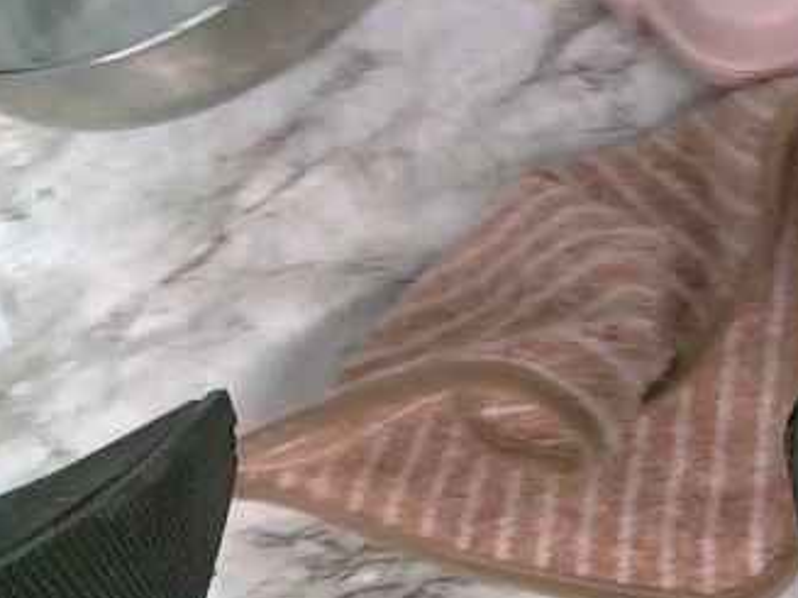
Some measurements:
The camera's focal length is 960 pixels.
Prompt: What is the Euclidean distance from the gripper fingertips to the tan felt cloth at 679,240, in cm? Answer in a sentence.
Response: The fingertips are 16.3 cm from the tan felt cloth at 679,240.

